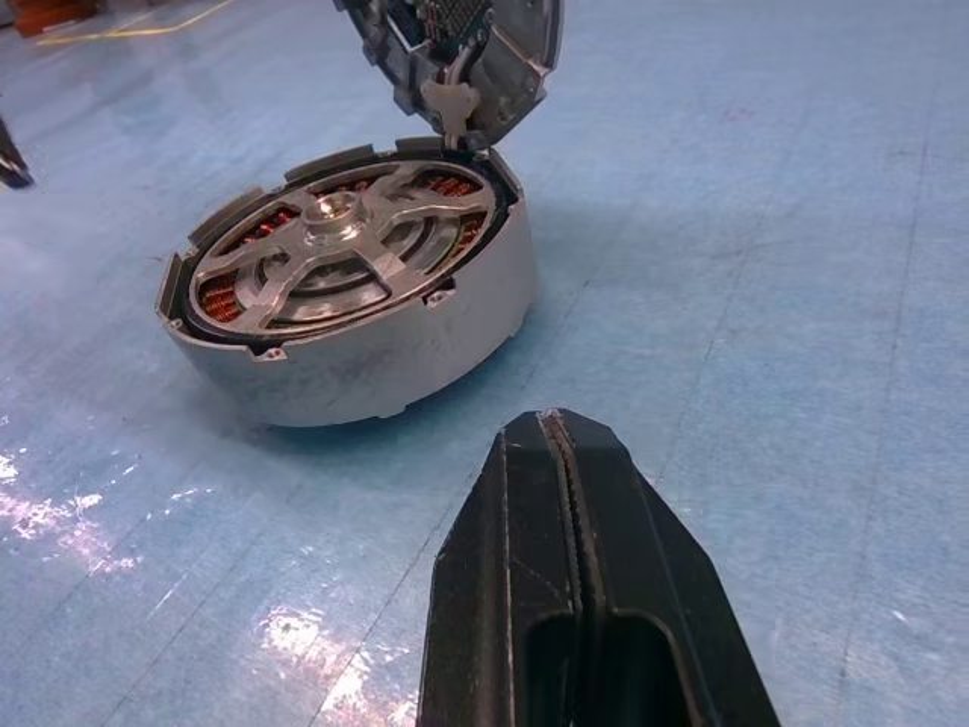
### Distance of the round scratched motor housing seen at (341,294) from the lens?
Roughly 14.7 cm from the viewpoint.

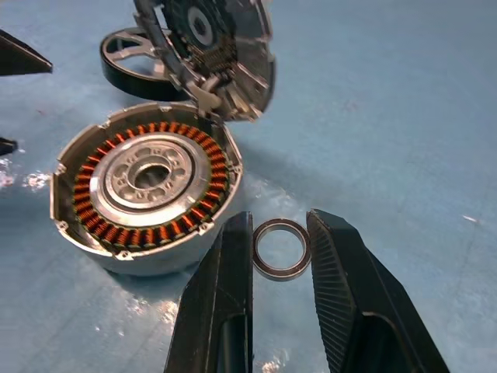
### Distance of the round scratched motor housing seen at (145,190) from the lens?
Roughly 15.7 cm from the viewpoint.

